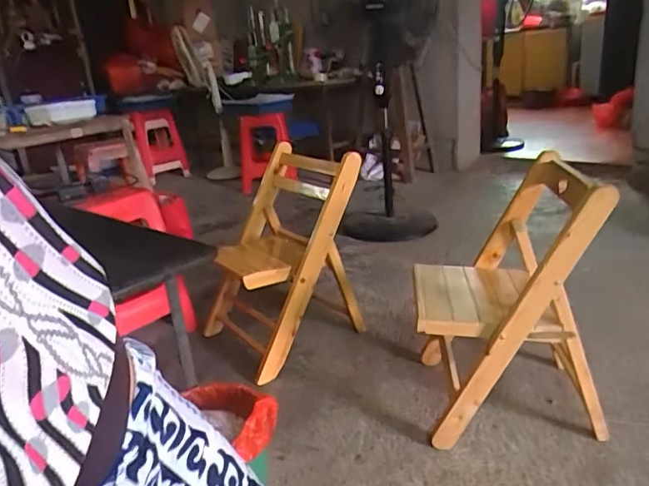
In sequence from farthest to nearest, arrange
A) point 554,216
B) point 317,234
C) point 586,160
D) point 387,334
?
1. point 586,160
2. point 554,216
3. point 387,334
4. point 317,234

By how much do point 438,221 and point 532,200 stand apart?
116.5cm

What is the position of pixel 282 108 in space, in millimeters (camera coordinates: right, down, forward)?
(-215, -693, 2702)

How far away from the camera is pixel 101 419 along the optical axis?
213mm

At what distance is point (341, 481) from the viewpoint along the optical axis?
1066mm

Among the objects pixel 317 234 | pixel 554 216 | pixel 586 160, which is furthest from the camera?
pixel 586 160

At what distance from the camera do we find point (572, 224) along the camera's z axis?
883 millimetres

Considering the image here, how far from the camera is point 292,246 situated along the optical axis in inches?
63.18

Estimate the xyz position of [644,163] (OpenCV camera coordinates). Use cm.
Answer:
(140.2, -34.9, 229.9)

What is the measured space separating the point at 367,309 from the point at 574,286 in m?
0.66

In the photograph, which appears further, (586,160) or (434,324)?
(586,160)

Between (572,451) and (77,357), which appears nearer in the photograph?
(77,357)

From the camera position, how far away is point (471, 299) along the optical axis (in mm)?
1151

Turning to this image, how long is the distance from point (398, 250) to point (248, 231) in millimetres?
740

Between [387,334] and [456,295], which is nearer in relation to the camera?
[456,295]

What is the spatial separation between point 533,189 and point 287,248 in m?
0.74

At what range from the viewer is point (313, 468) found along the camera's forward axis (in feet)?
3.68

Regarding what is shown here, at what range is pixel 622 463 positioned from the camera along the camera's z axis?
1025 millimetres

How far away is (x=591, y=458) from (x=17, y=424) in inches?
44.59

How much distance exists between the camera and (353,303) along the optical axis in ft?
5.10

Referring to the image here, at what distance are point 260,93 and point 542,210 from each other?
1.54 metres

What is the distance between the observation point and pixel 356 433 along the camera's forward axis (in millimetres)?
1185

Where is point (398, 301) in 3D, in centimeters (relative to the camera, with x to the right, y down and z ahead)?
(25.1, 19.9, 177.3)
